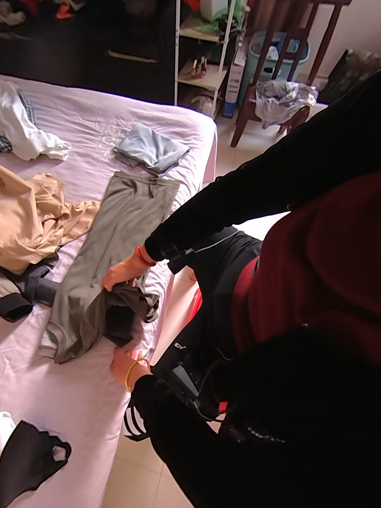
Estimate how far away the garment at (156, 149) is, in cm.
77.4
